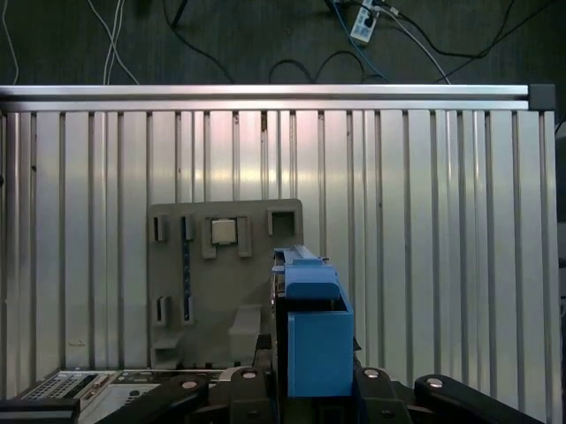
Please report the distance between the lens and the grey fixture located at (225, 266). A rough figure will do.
48 centimetres

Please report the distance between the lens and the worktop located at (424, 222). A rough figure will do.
49 centimetres

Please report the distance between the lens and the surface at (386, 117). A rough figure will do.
49 centimetres

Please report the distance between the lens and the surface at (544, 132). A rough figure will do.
50 centimetres

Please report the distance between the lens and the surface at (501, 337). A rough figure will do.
49 centimetres

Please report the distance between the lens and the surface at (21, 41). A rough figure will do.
133 centimetres

